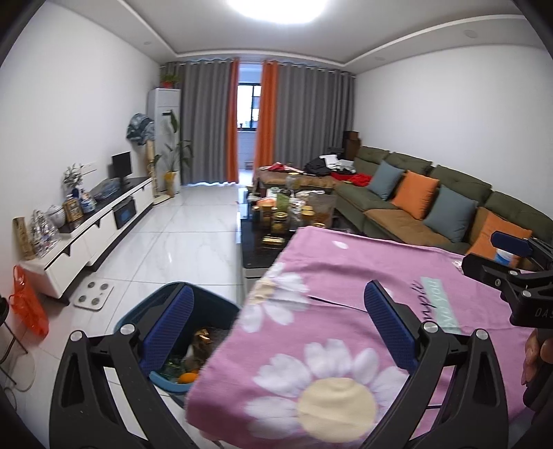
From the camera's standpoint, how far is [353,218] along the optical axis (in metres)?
2.338

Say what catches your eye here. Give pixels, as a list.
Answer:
- blue trash bin (183, 336)
- pink flowered cloth (346, 311)

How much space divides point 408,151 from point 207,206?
10.006ft

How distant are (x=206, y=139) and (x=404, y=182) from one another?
3.275m

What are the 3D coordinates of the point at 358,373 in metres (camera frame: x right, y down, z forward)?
(0.102, 0.191, 0.201)

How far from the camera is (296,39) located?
226.8 centimetres

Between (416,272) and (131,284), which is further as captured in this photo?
(131,284)

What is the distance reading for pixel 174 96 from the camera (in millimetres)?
2843

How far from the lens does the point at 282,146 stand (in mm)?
3869

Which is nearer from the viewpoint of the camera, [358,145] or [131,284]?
[131,284]

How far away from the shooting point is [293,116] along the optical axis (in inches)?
143.57

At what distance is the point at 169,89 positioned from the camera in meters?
2.692

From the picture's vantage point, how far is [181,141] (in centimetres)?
335.6

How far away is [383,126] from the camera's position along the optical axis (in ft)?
9.604

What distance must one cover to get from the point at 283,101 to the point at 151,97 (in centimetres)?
235.1

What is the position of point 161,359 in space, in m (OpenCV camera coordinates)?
(-0.047, 0.056, 0.062)

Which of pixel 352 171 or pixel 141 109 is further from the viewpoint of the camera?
pixel 352 171

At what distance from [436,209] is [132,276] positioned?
9.592 feet
